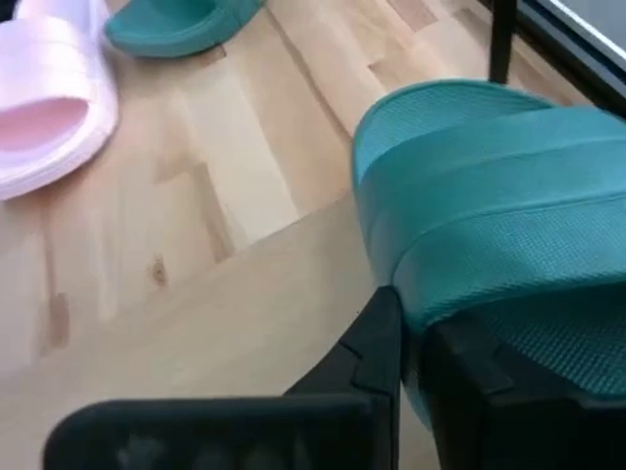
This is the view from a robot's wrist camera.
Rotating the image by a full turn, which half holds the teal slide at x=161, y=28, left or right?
Left
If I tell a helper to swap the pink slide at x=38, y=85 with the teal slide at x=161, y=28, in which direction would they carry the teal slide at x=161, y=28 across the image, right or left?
Left
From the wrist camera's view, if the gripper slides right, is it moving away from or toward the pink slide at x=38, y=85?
Away from
